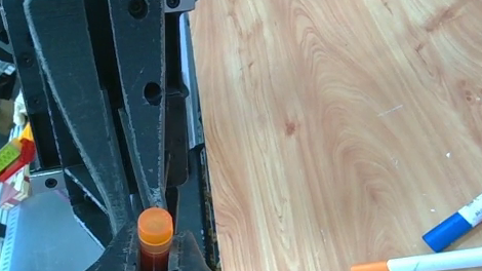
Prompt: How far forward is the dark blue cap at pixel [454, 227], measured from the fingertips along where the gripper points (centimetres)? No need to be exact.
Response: around 10 centimetres

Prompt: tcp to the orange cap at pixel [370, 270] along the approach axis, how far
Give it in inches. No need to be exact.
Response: around 4 inches

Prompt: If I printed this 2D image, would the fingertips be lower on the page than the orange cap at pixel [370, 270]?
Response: no

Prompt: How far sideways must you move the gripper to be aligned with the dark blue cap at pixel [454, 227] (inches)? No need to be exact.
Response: right 8 inches

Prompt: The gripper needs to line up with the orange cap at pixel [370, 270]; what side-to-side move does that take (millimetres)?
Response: right 160 millimetres

